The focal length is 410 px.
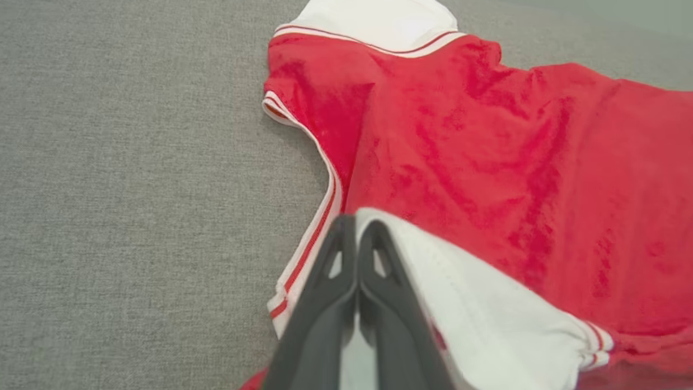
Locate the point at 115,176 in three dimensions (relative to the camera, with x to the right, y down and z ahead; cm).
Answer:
(-12.7, -1.1, 22.0)

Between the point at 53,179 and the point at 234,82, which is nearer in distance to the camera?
the point at 53,179

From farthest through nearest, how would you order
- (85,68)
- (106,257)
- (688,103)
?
1. (688,103)
2. (85,68)
3. (106,257)

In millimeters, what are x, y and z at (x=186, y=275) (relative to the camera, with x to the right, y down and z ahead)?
(-80, 40, 201)

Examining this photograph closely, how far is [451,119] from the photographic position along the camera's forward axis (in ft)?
0.93

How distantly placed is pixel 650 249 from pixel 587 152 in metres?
0.08

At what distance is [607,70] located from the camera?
1.263 feet

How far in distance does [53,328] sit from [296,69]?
197 millimetres

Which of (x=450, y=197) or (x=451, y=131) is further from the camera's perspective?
(x=451, y=131)

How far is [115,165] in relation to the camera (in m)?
0.22

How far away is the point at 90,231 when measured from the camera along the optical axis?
0.663 ft

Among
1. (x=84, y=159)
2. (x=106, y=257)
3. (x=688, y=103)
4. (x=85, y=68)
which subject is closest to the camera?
(x=106, y=257)

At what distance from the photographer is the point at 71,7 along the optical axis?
0.29 meters

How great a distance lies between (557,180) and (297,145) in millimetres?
173

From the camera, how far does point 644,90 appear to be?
355 mm

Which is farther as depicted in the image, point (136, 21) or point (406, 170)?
point (136, 21)

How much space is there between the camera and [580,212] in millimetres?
264

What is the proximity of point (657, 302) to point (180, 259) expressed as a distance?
285 millimetres

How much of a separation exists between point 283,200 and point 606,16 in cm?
88.1

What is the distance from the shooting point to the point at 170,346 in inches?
7.25

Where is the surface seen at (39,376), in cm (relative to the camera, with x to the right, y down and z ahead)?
(-13.3, 7.9, 16.8)

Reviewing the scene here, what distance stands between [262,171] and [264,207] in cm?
2.4

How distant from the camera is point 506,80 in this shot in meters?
0.31
